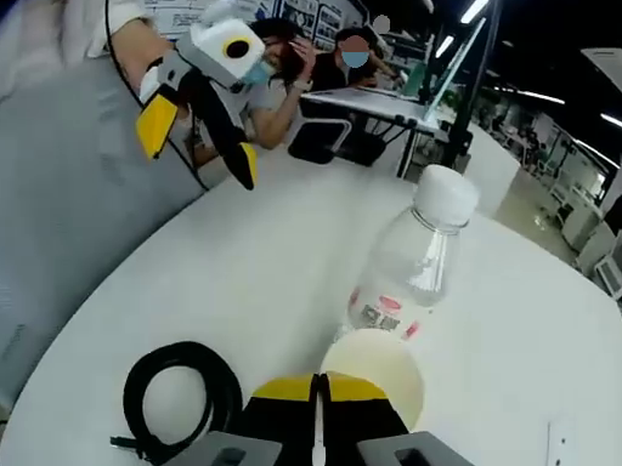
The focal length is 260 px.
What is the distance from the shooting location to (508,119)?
3.816 metres

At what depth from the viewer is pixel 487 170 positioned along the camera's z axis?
154.0cm

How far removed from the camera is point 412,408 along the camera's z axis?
0.111 metres

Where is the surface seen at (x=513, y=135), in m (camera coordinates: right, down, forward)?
(4.230, -2.242, 3.906)

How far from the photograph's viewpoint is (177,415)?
145mm

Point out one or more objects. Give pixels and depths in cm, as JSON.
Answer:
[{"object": "cup", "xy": [385, 371], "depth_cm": 13.2}, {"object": "bottle", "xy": [410, 268], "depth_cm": 12.9}]

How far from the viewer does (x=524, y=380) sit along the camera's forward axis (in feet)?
0.631

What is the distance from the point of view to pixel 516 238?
454 mm

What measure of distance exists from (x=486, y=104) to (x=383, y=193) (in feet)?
18.437

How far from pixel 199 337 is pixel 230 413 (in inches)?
3.12

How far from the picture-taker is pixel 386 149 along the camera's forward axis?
1.597m

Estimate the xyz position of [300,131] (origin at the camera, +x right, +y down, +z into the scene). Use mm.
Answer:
(-65, -618, 1472)

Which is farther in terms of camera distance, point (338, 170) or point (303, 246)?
point (338, 170)

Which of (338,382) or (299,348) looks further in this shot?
(299,348)

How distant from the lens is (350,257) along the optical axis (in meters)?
0.319

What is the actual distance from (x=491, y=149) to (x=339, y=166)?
1.650 m

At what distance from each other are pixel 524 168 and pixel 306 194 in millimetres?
6040

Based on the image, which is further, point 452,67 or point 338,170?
point 338,170
